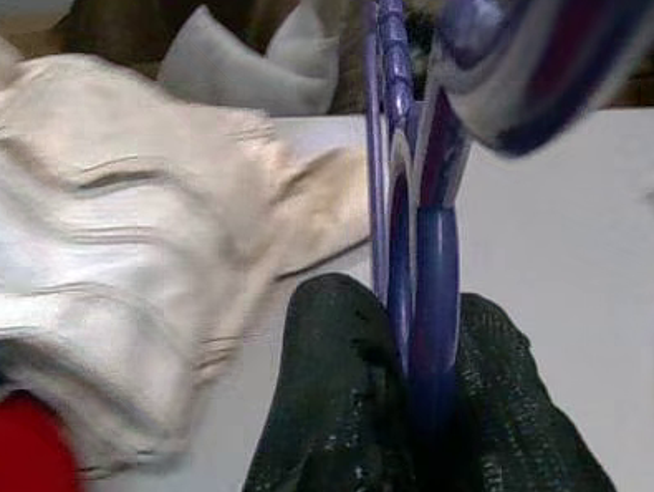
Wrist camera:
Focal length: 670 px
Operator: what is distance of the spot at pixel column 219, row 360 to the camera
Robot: 33.7 cm
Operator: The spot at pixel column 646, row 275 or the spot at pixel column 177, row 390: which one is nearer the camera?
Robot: The spot at pixel column 177, row 390
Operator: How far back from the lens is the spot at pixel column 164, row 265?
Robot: 28.5 cm
